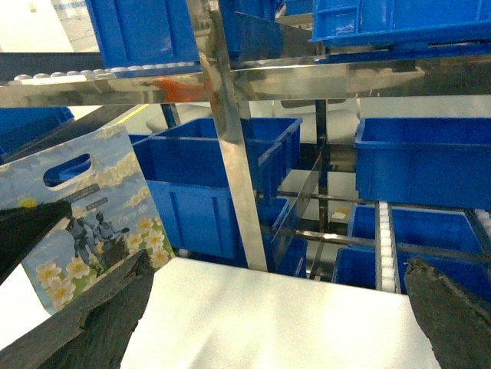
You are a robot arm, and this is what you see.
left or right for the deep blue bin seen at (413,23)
right
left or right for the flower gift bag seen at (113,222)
left
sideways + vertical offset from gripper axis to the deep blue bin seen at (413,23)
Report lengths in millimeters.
right by 132mm; up by 62mm
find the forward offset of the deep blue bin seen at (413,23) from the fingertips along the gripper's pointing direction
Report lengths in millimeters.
~237mm
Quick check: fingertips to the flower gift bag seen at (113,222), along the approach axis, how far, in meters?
~0.166m
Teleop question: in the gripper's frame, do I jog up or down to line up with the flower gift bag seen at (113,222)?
down
